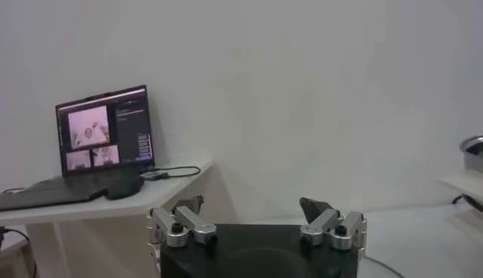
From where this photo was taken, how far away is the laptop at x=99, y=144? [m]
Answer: 0.805 m
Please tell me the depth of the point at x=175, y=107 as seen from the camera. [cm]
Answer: 78.1 cm
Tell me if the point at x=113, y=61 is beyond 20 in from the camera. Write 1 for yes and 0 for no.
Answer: 1
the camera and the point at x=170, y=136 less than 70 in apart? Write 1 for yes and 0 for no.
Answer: 1
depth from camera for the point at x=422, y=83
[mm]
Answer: 616 mm
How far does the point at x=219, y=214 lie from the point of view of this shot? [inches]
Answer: 31.3 in
